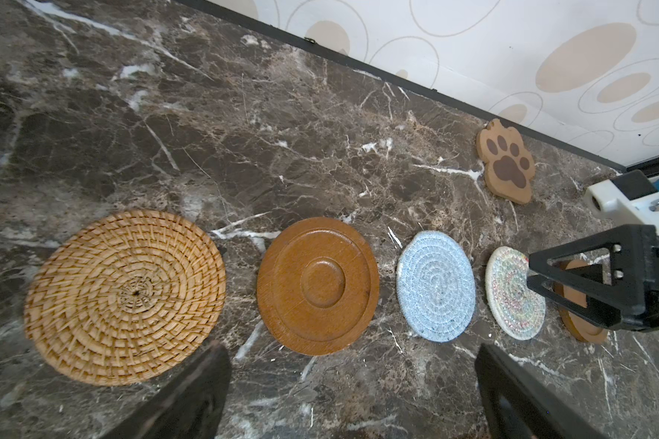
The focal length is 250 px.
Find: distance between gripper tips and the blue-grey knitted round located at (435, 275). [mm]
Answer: 200 mm
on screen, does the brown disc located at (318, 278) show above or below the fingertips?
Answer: Above
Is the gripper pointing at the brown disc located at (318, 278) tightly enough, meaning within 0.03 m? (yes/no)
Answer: No
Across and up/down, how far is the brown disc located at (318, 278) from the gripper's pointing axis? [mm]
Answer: Left: 30 mm, then down: 57 mm
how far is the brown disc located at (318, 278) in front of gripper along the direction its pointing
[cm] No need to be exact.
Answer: 11 cm
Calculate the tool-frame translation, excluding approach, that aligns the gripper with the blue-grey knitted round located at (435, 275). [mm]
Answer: Right: 91 mm, then down: 88 mm
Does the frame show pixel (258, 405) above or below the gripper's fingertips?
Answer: Below
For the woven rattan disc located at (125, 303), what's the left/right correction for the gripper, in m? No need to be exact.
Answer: Left: 0.15 m
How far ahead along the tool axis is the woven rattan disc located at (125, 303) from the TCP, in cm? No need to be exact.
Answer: 7 cm
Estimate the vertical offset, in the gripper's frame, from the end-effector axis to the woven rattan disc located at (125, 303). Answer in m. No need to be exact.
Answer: Down: 0.04 m
